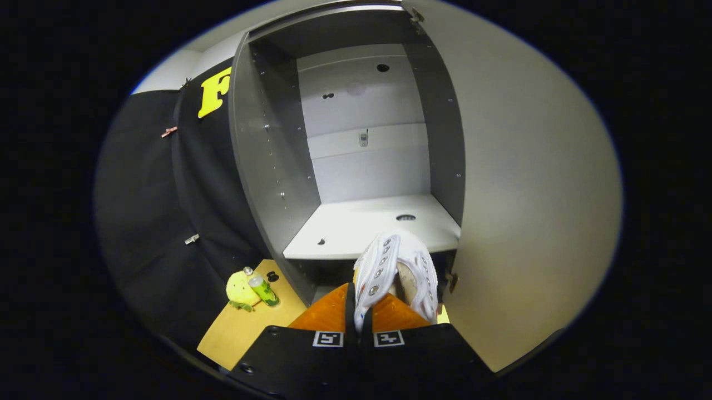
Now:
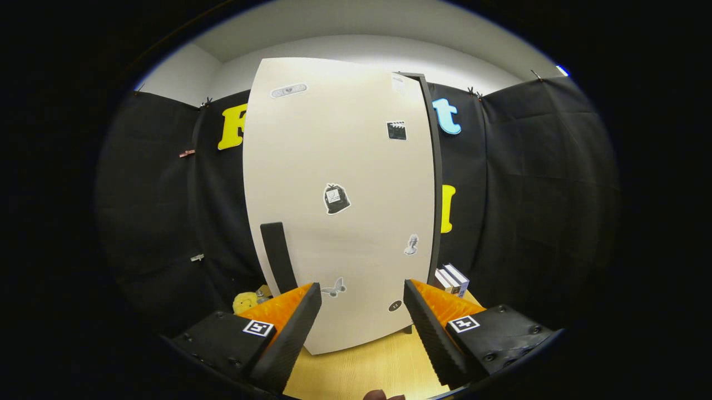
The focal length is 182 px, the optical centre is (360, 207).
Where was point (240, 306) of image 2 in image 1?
[234, 292]
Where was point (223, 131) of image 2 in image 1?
[202, 100]
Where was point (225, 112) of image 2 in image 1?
[203, 83]
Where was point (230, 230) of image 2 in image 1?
[221, 201]
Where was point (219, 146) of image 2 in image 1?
[199, 115]
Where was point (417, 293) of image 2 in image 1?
on the gripper
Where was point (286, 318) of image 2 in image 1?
on the gripper
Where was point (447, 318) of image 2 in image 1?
on the gripper
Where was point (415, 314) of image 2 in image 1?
on the gripper
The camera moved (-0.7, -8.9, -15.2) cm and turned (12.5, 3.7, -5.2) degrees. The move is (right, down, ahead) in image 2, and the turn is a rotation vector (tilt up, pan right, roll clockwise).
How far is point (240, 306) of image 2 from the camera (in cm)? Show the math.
Same point in image 1: (234, 292)
Lens distortion: too large to triangulate
Depth by eye ~ 49.4 cm
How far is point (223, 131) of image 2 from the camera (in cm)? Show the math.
Same point in image 1: (202, 100)
Lens distortion: too large to triangulate
Depth by eye ~ 67.5 cm
